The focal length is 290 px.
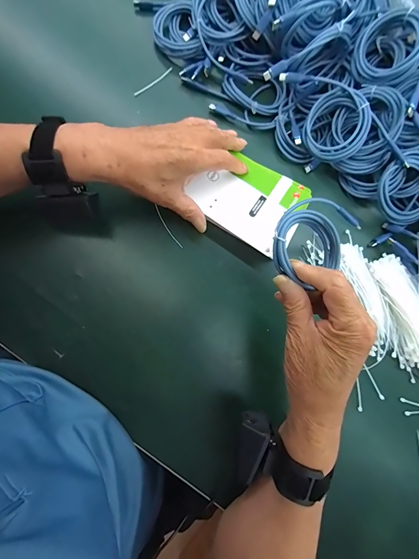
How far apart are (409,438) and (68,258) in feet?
1.564

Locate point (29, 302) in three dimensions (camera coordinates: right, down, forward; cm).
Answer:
(-21.6, 2.8, 35.3)

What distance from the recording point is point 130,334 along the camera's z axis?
1.240 ft

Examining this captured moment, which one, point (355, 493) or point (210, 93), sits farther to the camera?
point (210, 93)

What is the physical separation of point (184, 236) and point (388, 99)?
294 millimetres

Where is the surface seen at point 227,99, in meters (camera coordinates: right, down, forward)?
(0.026, -0.254, 0.413)

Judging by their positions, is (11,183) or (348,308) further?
(11,183)

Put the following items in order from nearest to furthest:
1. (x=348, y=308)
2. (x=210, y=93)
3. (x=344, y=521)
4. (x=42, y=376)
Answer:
(x=348, y=308) → (x=42, y=376) → (x=344, y=521) → (x=210, y=93)

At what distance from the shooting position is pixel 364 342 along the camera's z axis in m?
0.230

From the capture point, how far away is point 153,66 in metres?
0.763

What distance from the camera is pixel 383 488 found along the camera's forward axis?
352 mm

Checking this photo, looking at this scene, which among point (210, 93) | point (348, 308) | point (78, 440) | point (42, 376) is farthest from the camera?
point (210, 93)

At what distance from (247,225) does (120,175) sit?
160mm

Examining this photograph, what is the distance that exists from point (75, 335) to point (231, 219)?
9.32 inches

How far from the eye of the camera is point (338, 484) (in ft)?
1.189

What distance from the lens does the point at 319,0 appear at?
0.323m

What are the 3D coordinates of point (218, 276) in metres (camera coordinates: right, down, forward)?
(0.012, -0.004, 0.384)

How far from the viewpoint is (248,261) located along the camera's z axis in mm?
377

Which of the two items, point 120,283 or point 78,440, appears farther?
point 120,283

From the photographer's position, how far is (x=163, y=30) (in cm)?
42.0

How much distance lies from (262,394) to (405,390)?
0.609 ft

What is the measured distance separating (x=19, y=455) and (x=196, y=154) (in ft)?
0.997

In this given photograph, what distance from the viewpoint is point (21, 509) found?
0.186m
